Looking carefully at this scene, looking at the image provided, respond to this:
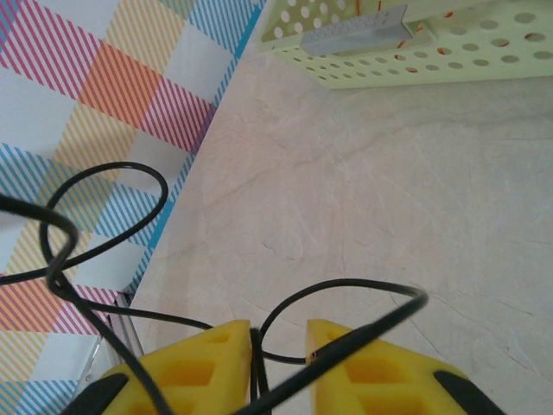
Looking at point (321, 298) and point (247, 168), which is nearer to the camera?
point (321, 298)

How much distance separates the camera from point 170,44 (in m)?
0.496

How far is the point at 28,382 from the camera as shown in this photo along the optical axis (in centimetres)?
53.2

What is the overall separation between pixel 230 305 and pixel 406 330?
181 mm

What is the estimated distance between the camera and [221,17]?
52.4cm

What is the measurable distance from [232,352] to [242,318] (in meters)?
0.252

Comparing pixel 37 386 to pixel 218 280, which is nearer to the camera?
pixel 218 280

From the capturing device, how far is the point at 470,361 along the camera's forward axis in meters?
0.171

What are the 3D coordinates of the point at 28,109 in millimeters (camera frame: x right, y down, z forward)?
(-310, -126, 427)

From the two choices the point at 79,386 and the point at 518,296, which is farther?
the point at 79,386

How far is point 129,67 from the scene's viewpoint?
1.559 feet

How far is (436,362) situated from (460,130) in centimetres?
18.6

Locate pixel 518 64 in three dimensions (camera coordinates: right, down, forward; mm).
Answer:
(131, -77, 179)

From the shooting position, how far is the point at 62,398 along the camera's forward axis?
1.874 ft

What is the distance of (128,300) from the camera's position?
561mm

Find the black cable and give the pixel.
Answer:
(354, 283)

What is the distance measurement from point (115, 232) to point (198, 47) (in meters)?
0.315

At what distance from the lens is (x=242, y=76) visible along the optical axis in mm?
469
